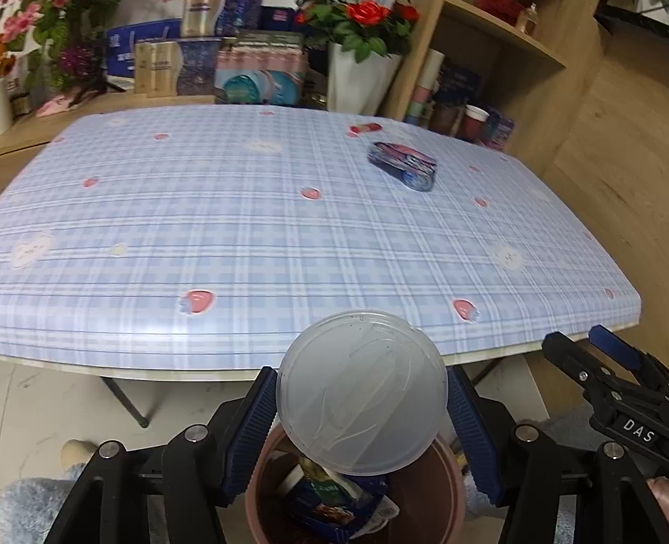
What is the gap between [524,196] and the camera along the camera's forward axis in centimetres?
59.6

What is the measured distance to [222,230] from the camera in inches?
12.78

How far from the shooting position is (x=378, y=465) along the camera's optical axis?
10.5 centimetres

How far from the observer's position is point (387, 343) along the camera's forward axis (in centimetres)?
12.9

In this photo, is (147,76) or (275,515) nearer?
(275,515)

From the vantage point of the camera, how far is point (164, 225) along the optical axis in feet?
1.028

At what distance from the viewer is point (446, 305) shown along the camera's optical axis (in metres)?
0.311

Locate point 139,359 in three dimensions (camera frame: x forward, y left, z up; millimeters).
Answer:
(224, 163, -69)

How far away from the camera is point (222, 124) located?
1.729ft

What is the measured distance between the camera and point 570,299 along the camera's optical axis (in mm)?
369

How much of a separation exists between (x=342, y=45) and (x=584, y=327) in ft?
2.208

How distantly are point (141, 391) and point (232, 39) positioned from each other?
0.906 m

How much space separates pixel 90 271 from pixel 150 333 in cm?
10.6

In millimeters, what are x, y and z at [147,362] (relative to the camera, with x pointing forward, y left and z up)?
(225, 157, -72)

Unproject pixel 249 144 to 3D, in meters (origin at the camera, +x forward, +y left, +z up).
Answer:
(0.480, 0.141, 0.207)

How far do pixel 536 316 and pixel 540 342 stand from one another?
33mm

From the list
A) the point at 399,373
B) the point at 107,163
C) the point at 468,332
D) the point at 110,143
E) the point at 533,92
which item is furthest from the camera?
the point at 533,92

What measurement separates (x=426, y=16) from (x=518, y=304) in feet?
2.124

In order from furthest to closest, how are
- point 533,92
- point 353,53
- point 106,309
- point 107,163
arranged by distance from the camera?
point 533,92 > point 353,53 > point 107,163 > point 106,309

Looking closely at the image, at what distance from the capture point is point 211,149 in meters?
0.451

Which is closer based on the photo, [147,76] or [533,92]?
[147,76]

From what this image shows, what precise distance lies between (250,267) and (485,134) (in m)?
0.912

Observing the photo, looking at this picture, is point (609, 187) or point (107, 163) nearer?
point (107, 163)
